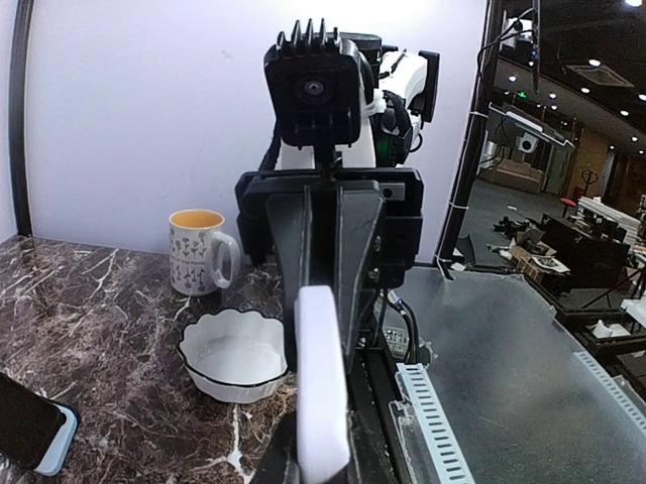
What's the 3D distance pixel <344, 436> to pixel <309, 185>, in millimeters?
126
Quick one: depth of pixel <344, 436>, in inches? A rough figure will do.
3
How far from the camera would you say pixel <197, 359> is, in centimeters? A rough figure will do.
37
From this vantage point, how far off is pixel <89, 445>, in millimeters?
247
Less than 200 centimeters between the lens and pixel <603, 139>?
No
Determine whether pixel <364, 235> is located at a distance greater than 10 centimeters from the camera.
Yes
